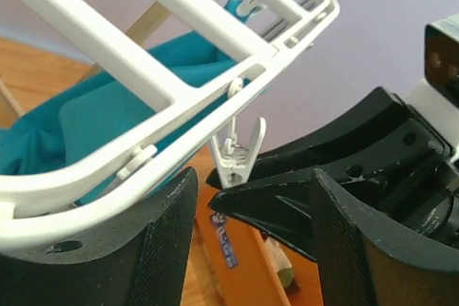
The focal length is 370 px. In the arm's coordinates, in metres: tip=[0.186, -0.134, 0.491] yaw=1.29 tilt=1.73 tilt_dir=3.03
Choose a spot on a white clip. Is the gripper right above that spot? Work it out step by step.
White clip: at (235, 161)
Spot straight below the gripper: below the picture
Offset right in the picture ~ 0.015 m
Offset up in the picture ~ 0.048 m
Picture right, in the arm's axes = (cos(yaw), sin(yaw)) = (cos(1.29), sin(1.29)) = (0.277, 0.961)
Picture up, in the arm's axes = (-sin(yaw), cos(yaw)) = (-0.961, 0.277)
Move = offset right * picture right + offset up * picture up = 0.015 * (0.277, 0.961) + 0.048 * (-0.961, 0.277) = (-0.042, 0.028) m
Goal = tip + move = (0.186, -0.134) + (-0.042, 0.028) = (0.144, -0.106) m
Distance to move = sqrt((-0.042)**2 + 0.028**2) = 0.050 m
Lined up (within 0.02 m)? 0.050 >= 0.02, so no
